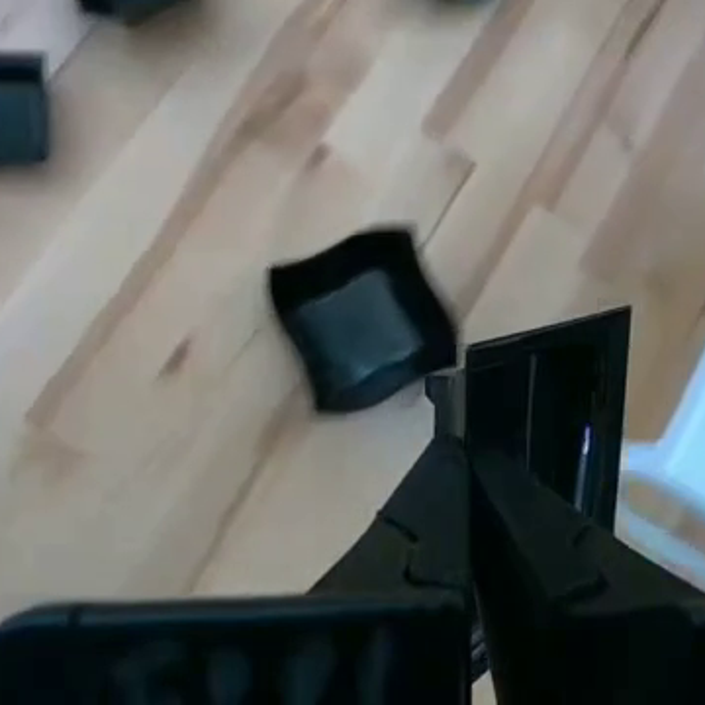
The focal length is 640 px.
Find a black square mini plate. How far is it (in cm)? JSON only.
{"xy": [359, 310], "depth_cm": 35.8}
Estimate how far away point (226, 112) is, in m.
0.37
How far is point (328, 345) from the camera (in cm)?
35.5
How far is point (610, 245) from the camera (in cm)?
40.9
